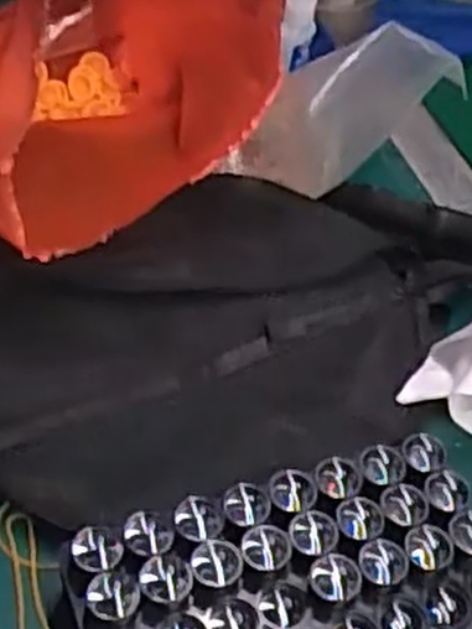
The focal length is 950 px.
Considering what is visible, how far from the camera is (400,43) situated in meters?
0.528

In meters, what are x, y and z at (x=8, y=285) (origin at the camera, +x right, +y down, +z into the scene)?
(-0.126, -0.016, 0.528)

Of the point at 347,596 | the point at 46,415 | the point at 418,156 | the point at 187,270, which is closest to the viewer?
the point at 347,596

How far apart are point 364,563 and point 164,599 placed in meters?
0.090

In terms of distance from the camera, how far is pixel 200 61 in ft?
2.045

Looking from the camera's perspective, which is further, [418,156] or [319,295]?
[418,156]

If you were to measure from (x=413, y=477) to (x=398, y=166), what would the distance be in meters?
0.295

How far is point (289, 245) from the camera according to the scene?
580mm

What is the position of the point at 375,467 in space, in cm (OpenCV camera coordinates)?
(6.7, 7.3, 44.7)

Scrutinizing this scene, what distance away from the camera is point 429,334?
1.846ft

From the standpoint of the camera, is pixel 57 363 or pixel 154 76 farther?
pixel 154 76

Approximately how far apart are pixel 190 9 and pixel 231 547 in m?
0.349

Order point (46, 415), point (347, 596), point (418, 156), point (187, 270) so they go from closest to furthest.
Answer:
point (347, 596) < point (46, 415) < point (187, 270) < point (418, 156)

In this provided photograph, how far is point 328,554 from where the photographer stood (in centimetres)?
41.4

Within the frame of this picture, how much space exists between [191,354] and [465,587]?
192mm

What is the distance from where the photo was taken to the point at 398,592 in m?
0.414

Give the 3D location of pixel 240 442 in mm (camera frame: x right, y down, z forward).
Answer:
(3, 70, 510)

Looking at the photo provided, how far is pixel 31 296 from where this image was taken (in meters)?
0.526

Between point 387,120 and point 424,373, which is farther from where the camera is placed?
point 387,120

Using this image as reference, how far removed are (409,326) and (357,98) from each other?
14.0cm

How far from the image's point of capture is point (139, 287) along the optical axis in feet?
1.778

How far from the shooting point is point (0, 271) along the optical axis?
53.8cm

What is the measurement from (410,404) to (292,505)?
122 mm
